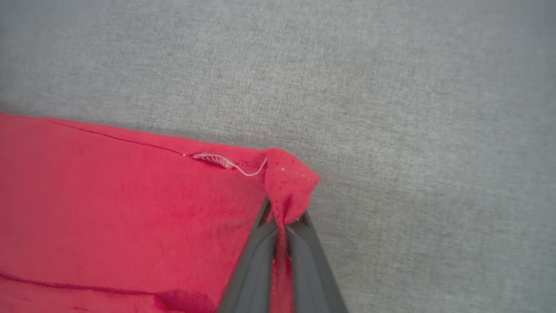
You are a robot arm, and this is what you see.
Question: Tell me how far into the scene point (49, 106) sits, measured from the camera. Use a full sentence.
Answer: Point (49, 106) lies at roughly 14.7 centimetres from the camera.

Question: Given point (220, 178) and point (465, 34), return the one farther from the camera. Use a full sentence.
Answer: Measured from the camera, the farther of point (220, 178) and point (465, 34) is point (465, 34).

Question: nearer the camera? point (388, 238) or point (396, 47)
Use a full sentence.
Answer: From the camera's viewpoint, the closer of point (388, 238) and point (396, 47) is point (388, 238).

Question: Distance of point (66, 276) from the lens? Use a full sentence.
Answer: The z-distance from the camera to point (66, 276) is 11.3 centimetres.

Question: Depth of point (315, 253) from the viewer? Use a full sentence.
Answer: Along the camera's viewing axis, point (315, 253) is 6.5 centimetres out.

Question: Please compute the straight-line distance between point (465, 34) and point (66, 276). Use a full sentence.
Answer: The Euclidean distance from point (465, 34) to point (66, 276) measures 28.8 centimetres.

